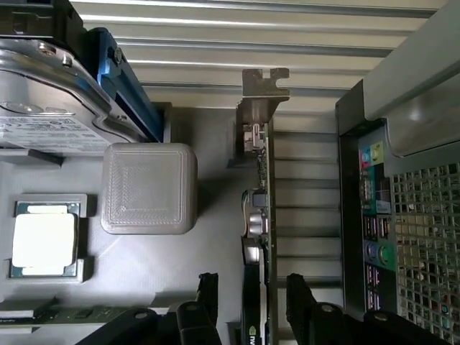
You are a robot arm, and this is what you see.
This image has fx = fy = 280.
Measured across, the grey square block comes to 0.03 meters.
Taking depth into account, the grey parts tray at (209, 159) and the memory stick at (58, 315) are 0.16 meters apart.
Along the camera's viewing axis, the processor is 0.20 meters out.
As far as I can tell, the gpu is 0.15 meters from the camera.
